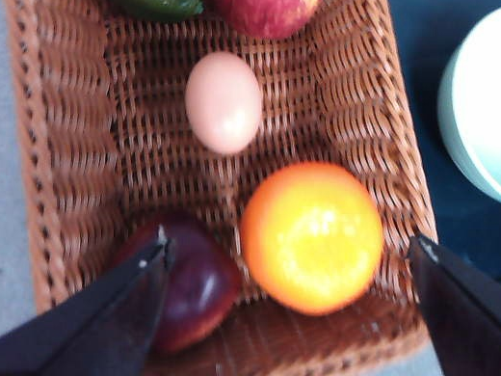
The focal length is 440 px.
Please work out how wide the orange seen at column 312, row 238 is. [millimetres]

74 millimetres.

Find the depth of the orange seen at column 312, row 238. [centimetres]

21.6 centimetres.

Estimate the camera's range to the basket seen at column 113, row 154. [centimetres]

25.2 centimetres.

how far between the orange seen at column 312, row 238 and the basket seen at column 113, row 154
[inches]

4.9 inches.

